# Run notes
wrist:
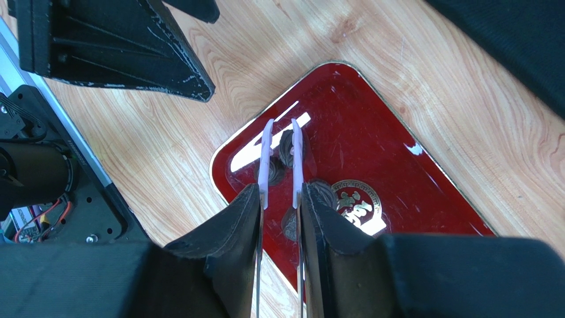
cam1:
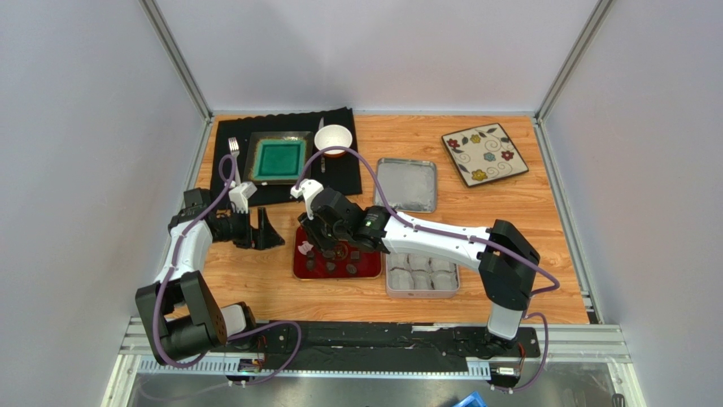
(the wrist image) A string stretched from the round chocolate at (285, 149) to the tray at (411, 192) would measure 4.7 inches.
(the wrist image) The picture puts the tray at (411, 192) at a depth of 10.0 inches.
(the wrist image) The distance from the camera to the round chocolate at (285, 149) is 10.2 inches.
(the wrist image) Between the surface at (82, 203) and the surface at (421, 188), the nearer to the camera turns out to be the surface at (421, 188).
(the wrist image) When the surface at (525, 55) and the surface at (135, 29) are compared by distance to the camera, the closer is the surface at (135, 29).
